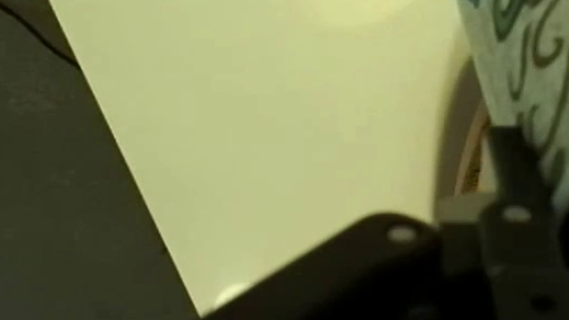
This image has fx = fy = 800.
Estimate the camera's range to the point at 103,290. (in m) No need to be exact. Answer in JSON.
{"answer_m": 2.25}
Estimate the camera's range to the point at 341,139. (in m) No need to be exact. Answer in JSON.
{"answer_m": 0.64}
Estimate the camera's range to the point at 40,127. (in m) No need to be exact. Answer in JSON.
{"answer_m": 1.76}
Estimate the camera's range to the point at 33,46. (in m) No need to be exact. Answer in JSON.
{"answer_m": 1.60}
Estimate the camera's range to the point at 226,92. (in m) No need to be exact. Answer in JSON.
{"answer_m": 0.57}
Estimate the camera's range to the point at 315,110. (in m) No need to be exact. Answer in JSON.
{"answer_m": 0.60}
